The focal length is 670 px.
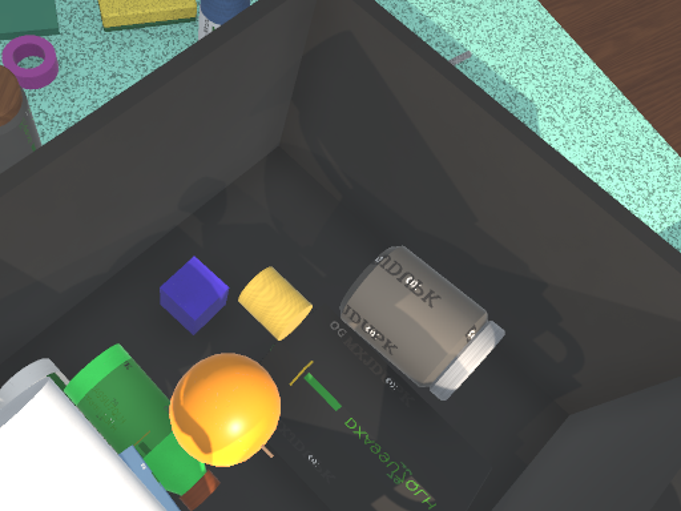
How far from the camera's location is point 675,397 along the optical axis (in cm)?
48.4

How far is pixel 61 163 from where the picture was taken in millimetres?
392

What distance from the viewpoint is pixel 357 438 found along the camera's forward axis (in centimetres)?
47.6

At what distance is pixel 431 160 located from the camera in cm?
54.0

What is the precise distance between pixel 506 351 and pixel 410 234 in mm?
140

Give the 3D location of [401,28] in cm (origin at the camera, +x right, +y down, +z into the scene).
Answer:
(4.1, -15.9, 48.7)

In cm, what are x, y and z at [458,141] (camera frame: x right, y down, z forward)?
(8.4, -8.2, 50.7)

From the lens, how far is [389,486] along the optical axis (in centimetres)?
47.7

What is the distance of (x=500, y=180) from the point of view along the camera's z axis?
1.651 ft

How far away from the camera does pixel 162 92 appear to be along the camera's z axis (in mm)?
429

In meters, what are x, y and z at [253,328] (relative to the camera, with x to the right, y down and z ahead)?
(-0.079, 0.066, 0.597)

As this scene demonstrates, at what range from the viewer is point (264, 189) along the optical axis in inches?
25.92

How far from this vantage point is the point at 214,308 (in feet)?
1.878
